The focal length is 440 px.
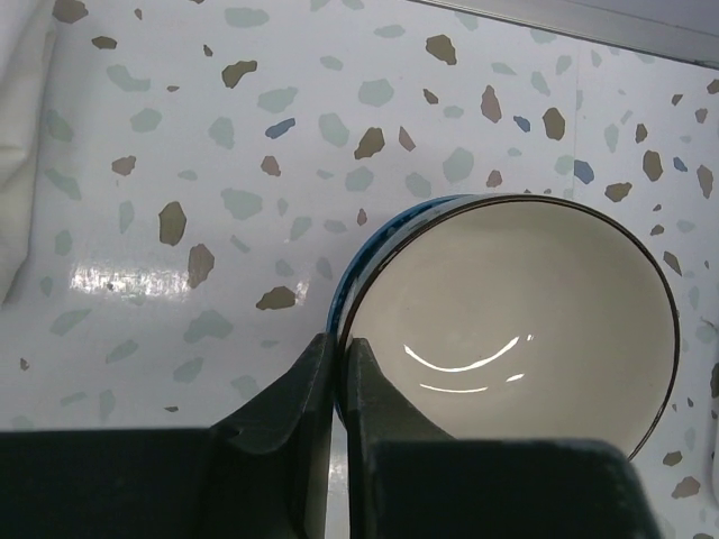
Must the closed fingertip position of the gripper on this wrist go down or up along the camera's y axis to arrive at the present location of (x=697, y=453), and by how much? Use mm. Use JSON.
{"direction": "down", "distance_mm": 85}

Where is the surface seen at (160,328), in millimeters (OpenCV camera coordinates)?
(-95, 26, 201)

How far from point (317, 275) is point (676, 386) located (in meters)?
0.227

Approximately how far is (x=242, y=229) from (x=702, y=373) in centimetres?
28.4

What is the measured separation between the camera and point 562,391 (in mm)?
170

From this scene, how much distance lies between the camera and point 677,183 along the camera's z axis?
268 mm

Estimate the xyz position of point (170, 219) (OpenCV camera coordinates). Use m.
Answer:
(-0.092, -0.025, 0.204)

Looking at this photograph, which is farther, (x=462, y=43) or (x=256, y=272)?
(x=462, y=43)

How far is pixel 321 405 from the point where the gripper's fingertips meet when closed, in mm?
54

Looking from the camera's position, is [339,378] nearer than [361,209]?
Yes

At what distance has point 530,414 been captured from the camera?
0.172m

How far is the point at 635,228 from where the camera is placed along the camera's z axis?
26.0cm

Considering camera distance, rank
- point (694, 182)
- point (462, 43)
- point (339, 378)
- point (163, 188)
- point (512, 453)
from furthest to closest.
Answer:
1. point (694, 182)
2. point (462, 43)
3. point (163, 188)
4. point (339, 378)
5. point (512, 453)

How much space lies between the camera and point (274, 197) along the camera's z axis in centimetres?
21.5

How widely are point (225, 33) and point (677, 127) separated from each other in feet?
0.888

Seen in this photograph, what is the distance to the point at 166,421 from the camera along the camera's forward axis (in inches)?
7.86

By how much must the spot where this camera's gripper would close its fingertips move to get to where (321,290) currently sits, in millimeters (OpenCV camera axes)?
(-14, -16, 70)

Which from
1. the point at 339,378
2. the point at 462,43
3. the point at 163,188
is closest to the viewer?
the point at 339,378

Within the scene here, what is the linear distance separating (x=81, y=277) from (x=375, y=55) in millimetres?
180

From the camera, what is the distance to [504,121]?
244 millimetres

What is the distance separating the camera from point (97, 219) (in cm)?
19.7

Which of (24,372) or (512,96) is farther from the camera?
(512,96)

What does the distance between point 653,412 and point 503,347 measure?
56 millimetres

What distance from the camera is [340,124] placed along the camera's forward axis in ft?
0.733

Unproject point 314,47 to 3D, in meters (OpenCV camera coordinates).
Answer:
(-0.027, -0.115, 0.222)

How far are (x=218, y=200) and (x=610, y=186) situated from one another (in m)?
0.221

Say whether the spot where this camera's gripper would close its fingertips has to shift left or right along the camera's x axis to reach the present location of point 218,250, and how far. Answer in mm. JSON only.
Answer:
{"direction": "left", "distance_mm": 62}
